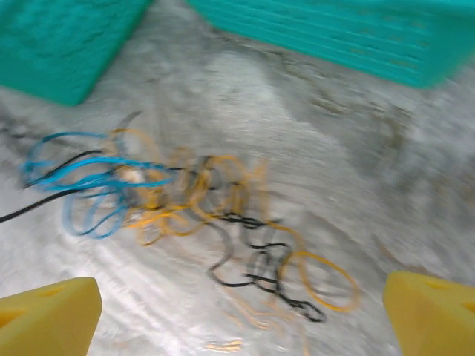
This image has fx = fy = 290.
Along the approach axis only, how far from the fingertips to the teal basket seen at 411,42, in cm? About 7.9 centimetres.
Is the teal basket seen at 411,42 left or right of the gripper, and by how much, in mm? For the teal basket seen at 411,42: 80 millimetres right.
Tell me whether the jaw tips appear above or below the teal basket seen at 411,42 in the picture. The jaw tips appear below the teal basket seen at 411,42 in the picture.
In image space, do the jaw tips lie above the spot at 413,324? Yes.
